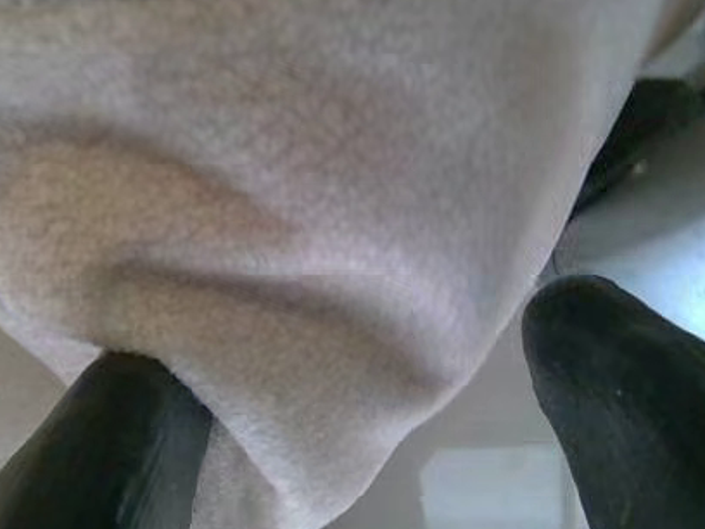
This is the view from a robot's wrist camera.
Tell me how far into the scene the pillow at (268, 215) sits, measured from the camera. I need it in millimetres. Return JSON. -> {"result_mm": 71}
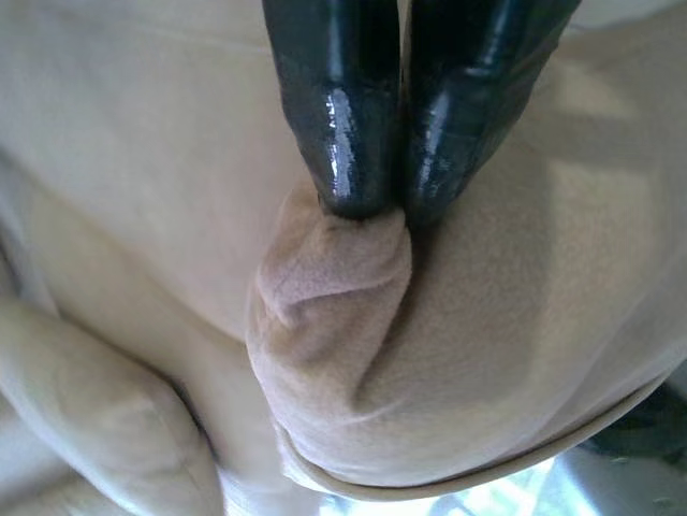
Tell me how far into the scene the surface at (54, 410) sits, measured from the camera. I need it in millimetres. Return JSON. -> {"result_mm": 515}
